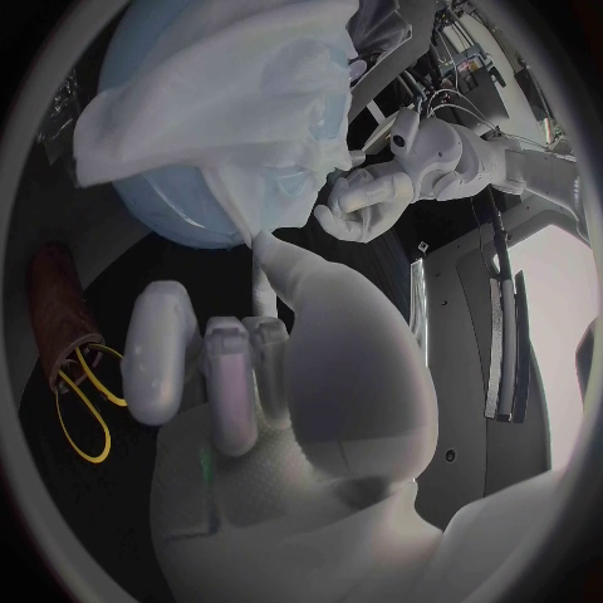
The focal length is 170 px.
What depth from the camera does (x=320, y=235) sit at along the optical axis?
1.03 m

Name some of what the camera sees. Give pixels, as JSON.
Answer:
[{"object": "mask", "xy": [261, 258]}]

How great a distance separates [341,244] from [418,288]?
1.67 m

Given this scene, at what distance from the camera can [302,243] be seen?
0.89 m

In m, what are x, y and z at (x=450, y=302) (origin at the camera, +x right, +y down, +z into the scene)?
(1.776, 0.014, 1.501)

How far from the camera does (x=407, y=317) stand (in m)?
1.78

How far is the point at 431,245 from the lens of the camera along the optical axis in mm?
2165

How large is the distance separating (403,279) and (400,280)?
0.644 feet

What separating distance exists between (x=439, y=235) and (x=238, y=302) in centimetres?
290.0

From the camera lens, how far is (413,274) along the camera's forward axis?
2.28 meters

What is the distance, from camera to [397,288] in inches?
69.25

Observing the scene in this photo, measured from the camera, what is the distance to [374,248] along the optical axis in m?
1.57

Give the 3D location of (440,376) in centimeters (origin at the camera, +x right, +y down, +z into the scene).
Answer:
(132.0, 55.9, 118.2)

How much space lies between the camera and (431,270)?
2018mm

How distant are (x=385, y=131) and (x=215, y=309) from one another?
156.7 cm
